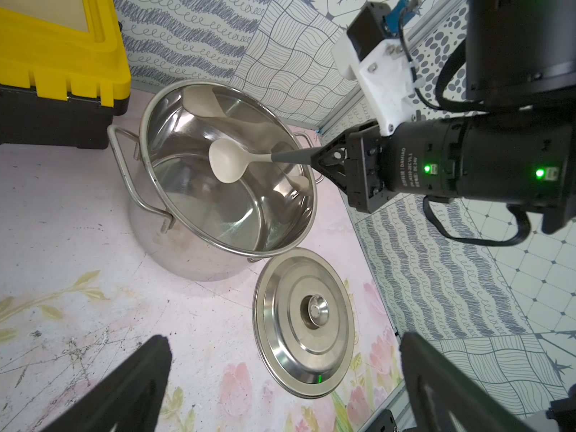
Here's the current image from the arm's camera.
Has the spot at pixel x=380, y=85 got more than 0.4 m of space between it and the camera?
No.
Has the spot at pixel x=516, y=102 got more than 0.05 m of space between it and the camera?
Yes.
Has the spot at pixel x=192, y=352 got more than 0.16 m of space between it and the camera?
Yes.
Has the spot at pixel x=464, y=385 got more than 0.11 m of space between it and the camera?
No.
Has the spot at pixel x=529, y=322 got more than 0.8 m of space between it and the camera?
No.
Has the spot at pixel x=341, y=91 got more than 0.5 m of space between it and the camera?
Yes.
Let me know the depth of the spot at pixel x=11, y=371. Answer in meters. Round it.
Around 0.25 m.
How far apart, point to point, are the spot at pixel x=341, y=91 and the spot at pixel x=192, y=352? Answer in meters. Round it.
Around 0.74 m.
